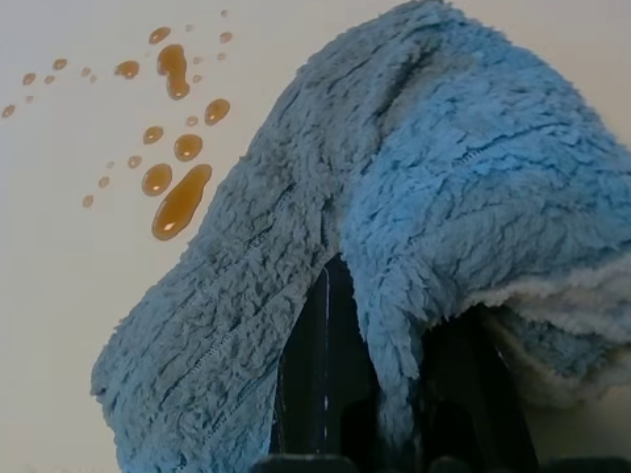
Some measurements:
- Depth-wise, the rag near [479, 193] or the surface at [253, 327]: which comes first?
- The rag near [479, 193] is in front.
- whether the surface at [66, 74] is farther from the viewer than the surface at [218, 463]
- Yep.
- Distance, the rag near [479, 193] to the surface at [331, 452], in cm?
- About 4.9 centimetres, straight-line.
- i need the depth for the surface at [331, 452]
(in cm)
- It's roughly 7.0 centimetres from the lens.
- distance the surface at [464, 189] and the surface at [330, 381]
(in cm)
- That's roughly 4.0 centimetres.
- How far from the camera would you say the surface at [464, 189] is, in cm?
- It's 9.1 centimetres away.
